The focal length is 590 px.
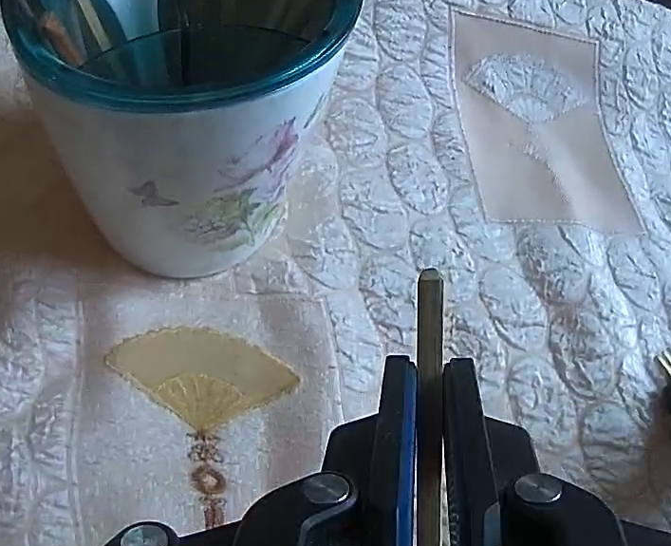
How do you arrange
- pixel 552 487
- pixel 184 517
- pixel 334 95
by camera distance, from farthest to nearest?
pixel 334 95 > pixel 184 517 > pixel 552 487

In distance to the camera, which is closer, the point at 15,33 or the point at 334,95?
the point at 15,33

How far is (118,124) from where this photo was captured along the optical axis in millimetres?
147

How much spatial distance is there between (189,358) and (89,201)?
7.0cm

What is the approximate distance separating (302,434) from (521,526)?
0.468 ft

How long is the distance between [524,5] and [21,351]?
1.054 feet

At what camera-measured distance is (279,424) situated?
0.701ft

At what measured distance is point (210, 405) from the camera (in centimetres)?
21.3

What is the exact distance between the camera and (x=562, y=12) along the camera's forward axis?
0.317 m

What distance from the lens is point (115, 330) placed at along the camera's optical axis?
221 millimetres

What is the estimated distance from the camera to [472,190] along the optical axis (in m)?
0.288

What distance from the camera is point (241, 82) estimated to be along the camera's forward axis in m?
0.148

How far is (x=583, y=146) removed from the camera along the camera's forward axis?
1.033 ft

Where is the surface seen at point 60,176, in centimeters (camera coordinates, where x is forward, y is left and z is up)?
(24.3, 12.6, 4.2)

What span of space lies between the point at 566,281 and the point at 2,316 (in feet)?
0.827

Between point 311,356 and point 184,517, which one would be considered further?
point 311,356

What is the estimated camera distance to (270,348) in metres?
0.230

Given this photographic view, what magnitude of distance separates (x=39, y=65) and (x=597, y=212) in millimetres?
273

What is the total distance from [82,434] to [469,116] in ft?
0.818

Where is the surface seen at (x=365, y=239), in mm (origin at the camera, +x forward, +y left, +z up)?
(263, -14, 15)

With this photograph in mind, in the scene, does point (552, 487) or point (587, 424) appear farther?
point (587, 424)

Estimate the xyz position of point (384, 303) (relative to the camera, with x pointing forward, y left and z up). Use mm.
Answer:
(248, -21, -13)

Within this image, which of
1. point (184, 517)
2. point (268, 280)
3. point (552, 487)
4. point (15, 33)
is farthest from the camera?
point (268, 280)
